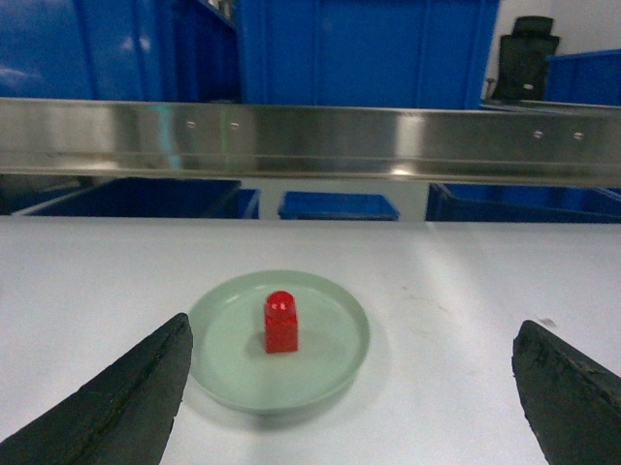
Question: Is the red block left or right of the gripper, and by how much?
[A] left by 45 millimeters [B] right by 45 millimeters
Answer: A

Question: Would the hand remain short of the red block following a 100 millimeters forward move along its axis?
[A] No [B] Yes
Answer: B

